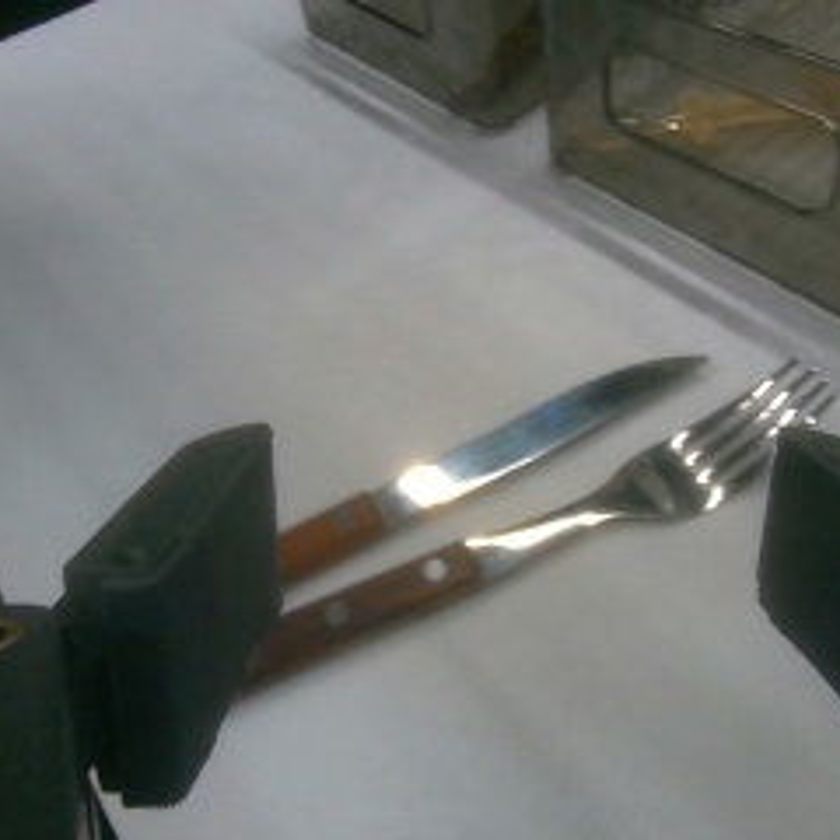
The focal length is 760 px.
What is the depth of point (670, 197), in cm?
26.0
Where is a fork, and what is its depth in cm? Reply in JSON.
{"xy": [684, 474], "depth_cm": 21.0}
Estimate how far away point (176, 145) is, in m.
0.349
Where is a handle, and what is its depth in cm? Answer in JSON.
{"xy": [439, 579], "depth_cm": 19.4}
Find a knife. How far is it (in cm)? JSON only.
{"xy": [330, 533], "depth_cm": 20.5}
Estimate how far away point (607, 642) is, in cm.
18.7
